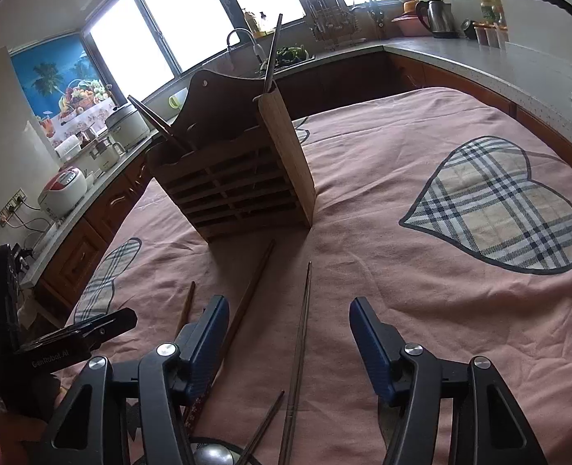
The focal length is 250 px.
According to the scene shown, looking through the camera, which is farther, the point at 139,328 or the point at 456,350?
the point at 139,328

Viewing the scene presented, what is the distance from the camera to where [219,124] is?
24.7 centimetres

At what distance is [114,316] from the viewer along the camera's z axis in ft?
0.52

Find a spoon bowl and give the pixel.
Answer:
(212, 460)

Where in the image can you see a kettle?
[434, 17]

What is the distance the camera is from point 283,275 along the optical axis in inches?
8.79

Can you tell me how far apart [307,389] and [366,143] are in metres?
0.32

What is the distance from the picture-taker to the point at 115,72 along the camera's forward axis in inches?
63.70

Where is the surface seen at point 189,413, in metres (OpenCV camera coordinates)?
(-0.076, 0.142, 0.151)

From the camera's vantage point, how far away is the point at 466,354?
0.371ft

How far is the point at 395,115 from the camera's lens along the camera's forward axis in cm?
36.9

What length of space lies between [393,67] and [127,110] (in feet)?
5.34

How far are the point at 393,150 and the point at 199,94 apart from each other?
245 mm

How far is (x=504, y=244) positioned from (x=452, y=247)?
0.156 ft

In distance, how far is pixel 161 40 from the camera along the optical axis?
1451 mm

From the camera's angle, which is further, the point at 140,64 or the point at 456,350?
the point at 140,64

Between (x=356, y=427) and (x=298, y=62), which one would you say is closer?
(x=356, y=427)

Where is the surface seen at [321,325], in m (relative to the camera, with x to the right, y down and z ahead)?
(0.026, 0.068, 0.174)

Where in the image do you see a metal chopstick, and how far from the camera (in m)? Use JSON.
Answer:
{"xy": [300, 346], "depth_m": 0.167}

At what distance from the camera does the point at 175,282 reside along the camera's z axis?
0.27 metres
